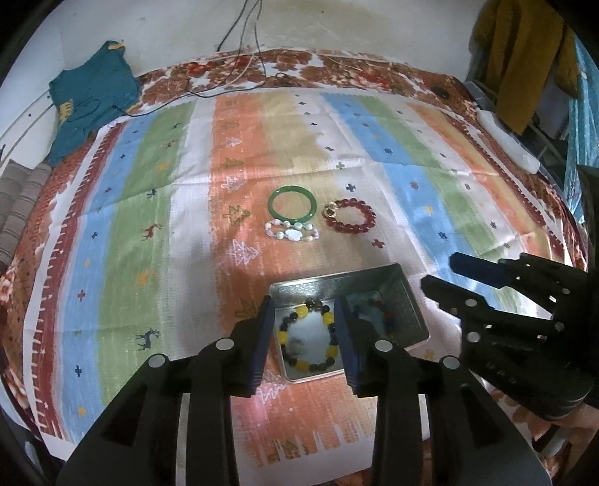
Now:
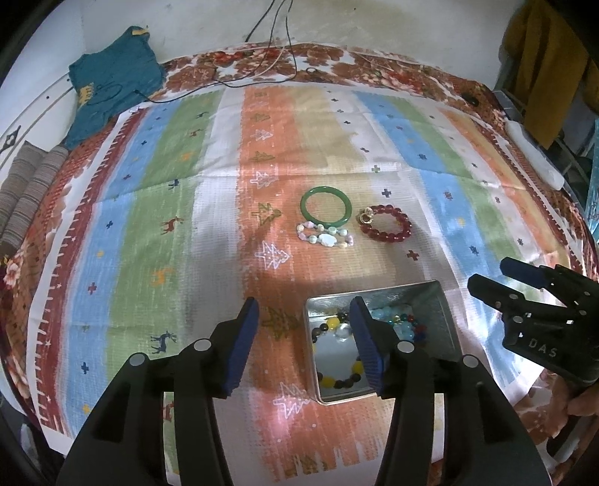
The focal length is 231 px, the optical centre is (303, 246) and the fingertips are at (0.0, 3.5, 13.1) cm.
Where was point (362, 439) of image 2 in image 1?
[339, 422]
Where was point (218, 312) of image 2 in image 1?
[194, 307]
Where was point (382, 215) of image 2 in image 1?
[346, 208]
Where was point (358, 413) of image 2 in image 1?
[333, 396]
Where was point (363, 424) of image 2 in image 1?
[338, 406]
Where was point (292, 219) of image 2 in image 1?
[261, 218]
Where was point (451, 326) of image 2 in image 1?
[416, 306]
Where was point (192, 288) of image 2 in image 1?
[171, 287]
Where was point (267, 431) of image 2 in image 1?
[246, 416]
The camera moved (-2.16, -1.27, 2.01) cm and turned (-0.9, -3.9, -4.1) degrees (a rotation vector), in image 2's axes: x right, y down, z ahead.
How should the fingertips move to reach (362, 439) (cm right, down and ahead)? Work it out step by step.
In image 1: (339, 422)
Lens distortion: too large to triangulate
Depth: about 16.3 cm
Right of the camera: about 5.9 cm
Down from the camera: about 19.2 cm
Offset = (right, down, depth) - fingertips = (5.9, 19.2, 16.3) - (0.0, 3.5, 13.1) = (5.9, 15.7, 3.2) cm
Between the fingers? no
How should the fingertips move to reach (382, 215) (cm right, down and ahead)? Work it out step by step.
In image 1: (346, 208)
Lens distortion: too large to triangulate
Depth: about 32.5 cm
Right of the camera: about 11.6 cm
Down from the camera: about -4.6 cm
Offset = (right, down, depth) - fingertips = (11.6, -4.6, 32.5) - (0.0, 3.5, 13.1) = (11.6, -8.1, 19.4) cm
Between the fingers? no
